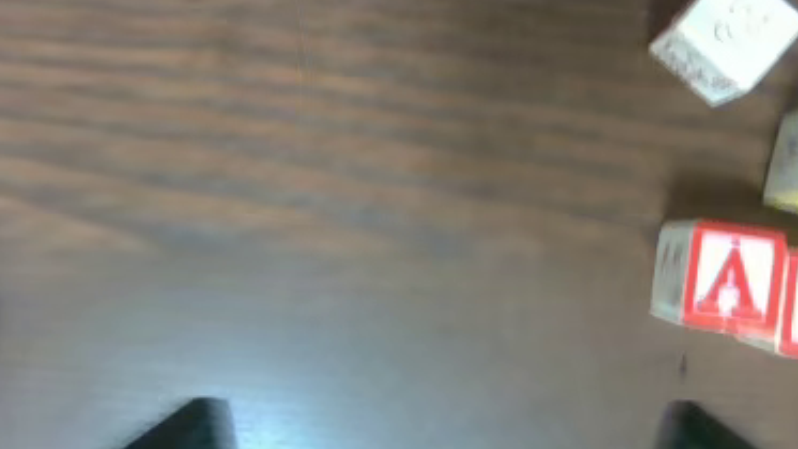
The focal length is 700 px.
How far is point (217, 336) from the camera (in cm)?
23.4
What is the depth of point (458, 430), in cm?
23.4
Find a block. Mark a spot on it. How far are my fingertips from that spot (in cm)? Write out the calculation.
Where the fingertips would meet: at (430, 435), depth ≈ 9.5 cm
Block: at (728, 37), depth ≈ 21.4 cm
Ahead = object depth - fingertip depth = 21.4 - 9.5 = 11.9 cm
Right of the fingertips ≈ 9.1 cm
Down from the fingertips ≈ -8.1 cm
Straight-line distance = √(ahead² + right² + down²) = √(11.9² + 9.1² + (-8.1)²) = 17.0 cm
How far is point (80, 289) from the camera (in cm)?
23.4
